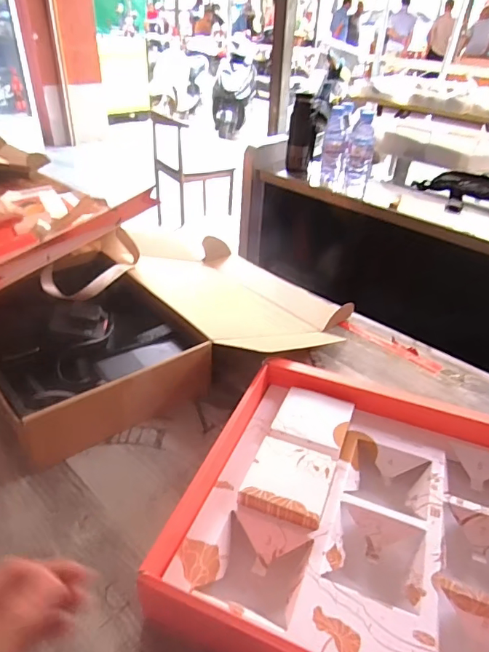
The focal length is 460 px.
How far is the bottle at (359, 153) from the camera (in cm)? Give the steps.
Edges: (368, 109), (353, 195)
True span ≈ 22.8 cm
Span in the image = √((368 - 353)² + (195 - 109)²) = 87 px
Depth = focal length × true span / span in the image = 460 × 22.8 / 87 = 120.6 cm
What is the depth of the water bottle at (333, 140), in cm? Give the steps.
Edges: (340, 105), (327, 186)
True span ≈ 22.1 cm
Span in the image = √((340 - 327)² + (186 - 105)²) = 82 px
Depth = focal length × true span / span in the image = 460 × 22.1 / 82 = 124.0 cm
